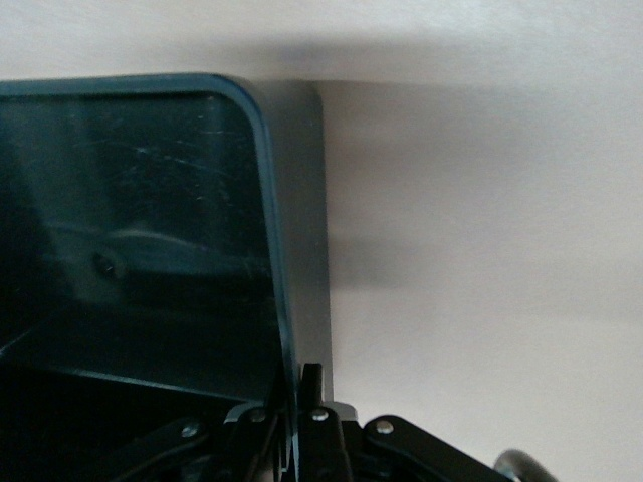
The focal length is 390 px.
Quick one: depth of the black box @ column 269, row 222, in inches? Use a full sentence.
Measured from the camera, the black box @ column 269, row 222 is 4.6 in away.
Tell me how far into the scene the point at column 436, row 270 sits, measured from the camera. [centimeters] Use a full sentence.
From where the picture was taken, the point at column 436, row 270 is about 24.0 cm away.
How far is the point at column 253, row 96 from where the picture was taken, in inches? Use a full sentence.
The camera sees the point at column 253, row 96 at a depth of 4.1 in.
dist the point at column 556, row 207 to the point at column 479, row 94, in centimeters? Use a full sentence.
The real-world distance between the point at column 556, row 207 and the point at column 479, row 94 is approximately 7.5 cm.
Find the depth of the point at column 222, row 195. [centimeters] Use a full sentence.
From where the picture was taken, the point at column 222, row 195 is about 23.7 cm away.
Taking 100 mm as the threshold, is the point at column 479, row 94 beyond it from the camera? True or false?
True
